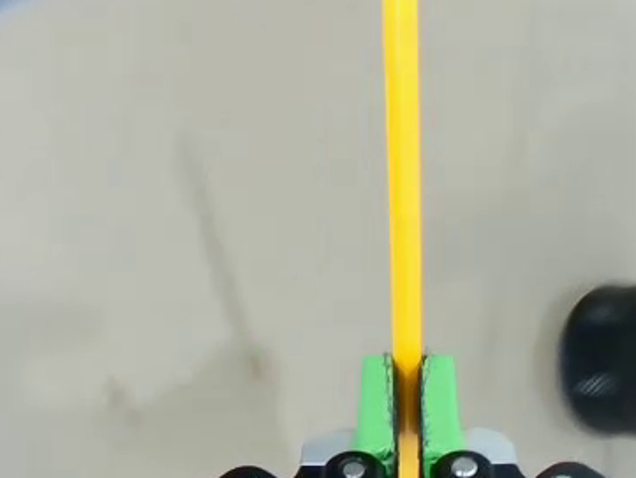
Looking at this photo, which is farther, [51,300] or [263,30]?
[263,30]

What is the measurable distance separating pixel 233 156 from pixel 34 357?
120mm

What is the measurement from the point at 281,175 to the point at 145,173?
5.9 cm

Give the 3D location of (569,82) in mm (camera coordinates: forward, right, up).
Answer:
(323, 137, 86)

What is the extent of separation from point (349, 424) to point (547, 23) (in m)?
0.24

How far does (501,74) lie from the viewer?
1.023 ft

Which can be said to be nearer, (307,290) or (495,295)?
(307,290)

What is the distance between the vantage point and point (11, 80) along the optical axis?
0.25 meters

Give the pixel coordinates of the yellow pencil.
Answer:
(402, 180)

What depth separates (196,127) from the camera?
0.889 ft

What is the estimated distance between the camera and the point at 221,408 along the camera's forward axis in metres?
0.26

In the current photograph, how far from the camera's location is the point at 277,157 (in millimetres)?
278

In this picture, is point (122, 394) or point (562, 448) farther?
point (562, 448)

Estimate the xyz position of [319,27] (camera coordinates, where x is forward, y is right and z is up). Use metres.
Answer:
(0.290, 0.000, 0.099)

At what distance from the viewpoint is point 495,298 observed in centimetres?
29.6

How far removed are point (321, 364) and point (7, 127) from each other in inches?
6.69

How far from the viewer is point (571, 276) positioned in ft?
1.01

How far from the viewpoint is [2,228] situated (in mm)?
246

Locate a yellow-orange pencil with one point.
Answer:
(402,143)
